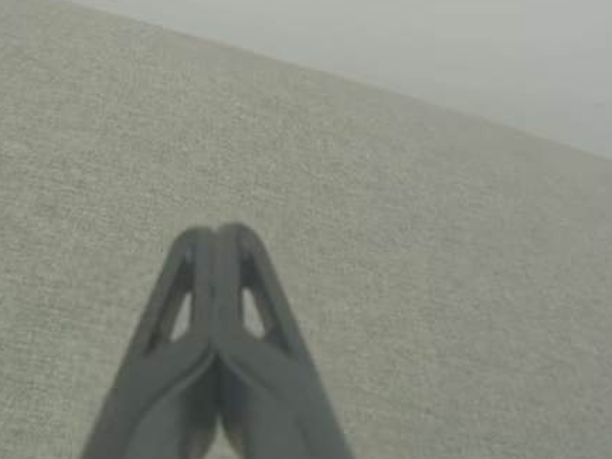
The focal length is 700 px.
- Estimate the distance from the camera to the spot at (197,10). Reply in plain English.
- Roughly 62.2 cm.
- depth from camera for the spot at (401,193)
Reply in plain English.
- The camera is 36.1 cm from the spot at (401,193).
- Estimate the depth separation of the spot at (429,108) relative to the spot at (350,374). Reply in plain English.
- The gap is 22.5 cm.
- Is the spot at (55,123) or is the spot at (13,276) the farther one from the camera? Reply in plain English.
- The spot at (55,123) is further away.
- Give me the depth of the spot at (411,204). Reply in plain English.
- It's about 35.4 cm away.
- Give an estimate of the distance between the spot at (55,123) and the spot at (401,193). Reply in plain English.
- About 17.3 cm apart.
